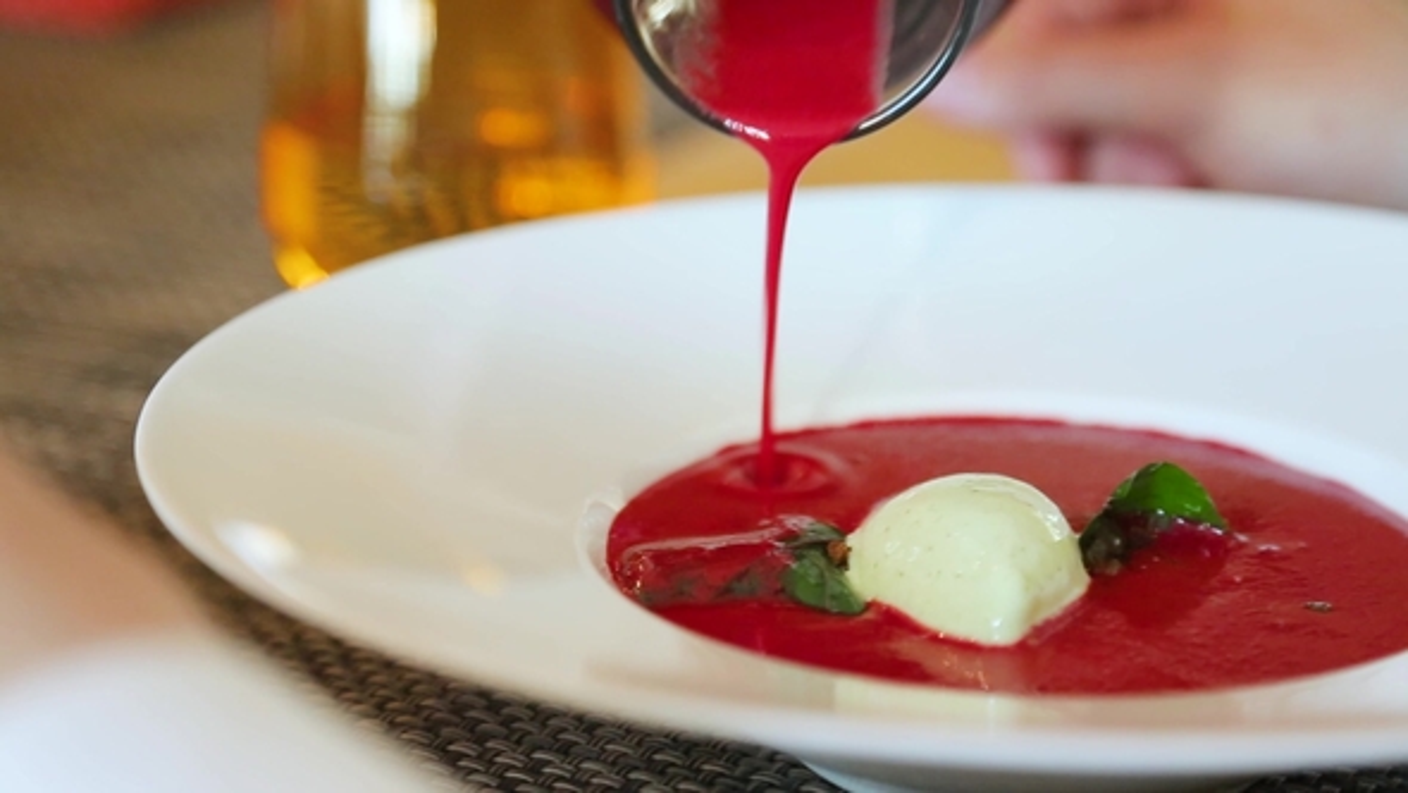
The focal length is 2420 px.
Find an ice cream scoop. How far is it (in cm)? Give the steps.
Pixel: (970, 557)
Edges: (850, 548), (1084, 567)
Size in the image = √((1084 − 850)² + (567 − 548)²) = 235 px
Actual size ≈ 4.2 cm
Distance = focal length × actual size / size in the image = 2420 × 4.2 / 235 = 43.3 cm
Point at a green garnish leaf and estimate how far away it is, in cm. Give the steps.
Pixel: (1146, 514)
Edges: (1082, 550), (1201, 483)
Size in the image = √((1201 − 1082)² + (550 − 483)²) = 137 px
Actual size ≈ 2.5 cm
Distance = focal length × actual size / size in the image = 2420 × 2.5 / 137 = 44.2 cm
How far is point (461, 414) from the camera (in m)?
0.461
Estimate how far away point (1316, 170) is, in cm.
61.1
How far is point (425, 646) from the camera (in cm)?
34.3
